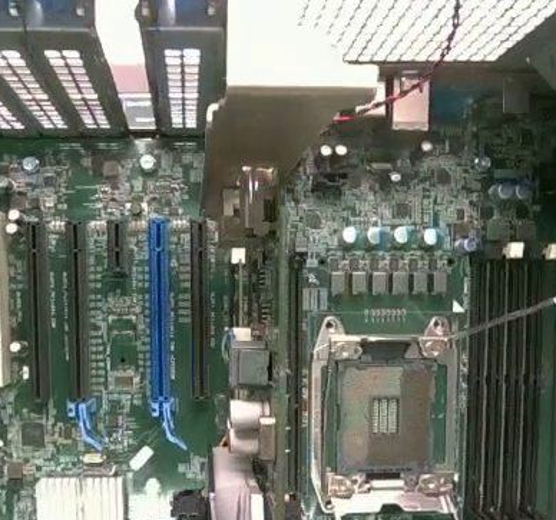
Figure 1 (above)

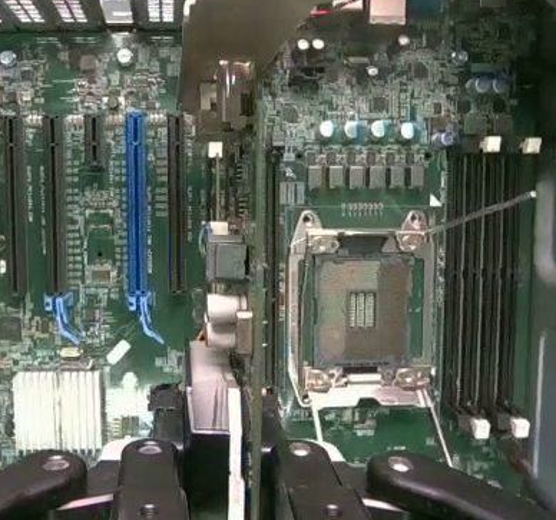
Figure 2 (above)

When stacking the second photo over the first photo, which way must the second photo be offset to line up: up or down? Down.
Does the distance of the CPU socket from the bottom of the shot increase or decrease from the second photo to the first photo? Decrease.
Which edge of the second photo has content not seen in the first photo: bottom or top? Bottom.
